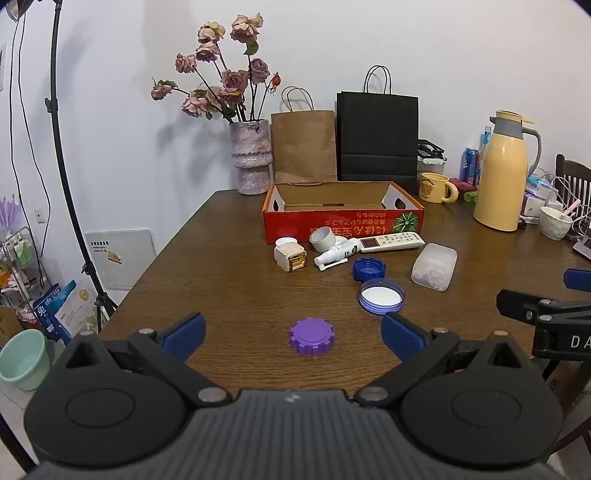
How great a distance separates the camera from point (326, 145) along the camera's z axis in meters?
0.831

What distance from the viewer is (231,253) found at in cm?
53.0

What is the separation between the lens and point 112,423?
4.0cm

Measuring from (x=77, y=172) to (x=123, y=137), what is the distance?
33.6cm

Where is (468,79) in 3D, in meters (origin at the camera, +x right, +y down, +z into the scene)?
(0.648, -0.617, 0.730)

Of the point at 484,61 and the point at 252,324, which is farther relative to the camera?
the point at 484,61

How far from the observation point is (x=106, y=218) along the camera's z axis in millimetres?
1045

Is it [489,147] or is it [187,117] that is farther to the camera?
[187,117]

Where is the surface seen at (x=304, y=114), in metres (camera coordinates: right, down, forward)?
(0.035, -0.417, 0.802)

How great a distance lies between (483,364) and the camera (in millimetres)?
62

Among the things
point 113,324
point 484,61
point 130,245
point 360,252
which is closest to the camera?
point 113,324

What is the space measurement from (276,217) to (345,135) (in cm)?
42.3

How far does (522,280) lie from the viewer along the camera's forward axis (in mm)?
383

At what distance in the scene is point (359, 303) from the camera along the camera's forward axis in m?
0.377

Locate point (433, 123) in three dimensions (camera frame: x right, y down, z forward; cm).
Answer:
(50.4, -44.3, 82.9)

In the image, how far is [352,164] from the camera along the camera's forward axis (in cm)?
81.1

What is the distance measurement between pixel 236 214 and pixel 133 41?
83.3 centimetres

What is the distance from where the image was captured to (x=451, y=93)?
76.6 cm

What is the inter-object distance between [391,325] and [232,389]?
0.210 meters

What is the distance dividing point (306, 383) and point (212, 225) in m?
0.483

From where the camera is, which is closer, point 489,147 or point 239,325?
point 239,325

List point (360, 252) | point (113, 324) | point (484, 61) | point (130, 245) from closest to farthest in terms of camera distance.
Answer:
point (113, 324)
point (360, 252)
point (484, 61)
point (130, 245)

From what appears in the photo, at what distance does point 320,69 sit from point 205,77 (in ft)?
1.290
